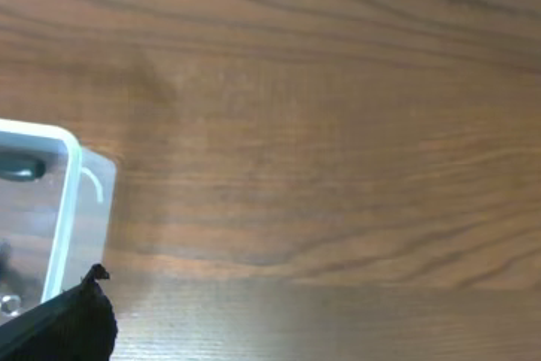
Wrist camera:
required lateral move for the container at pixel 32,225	Left
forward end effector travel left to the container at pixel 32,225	25.7 centimeters
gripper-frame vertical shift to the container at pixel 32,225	Down 15.4 centimeters
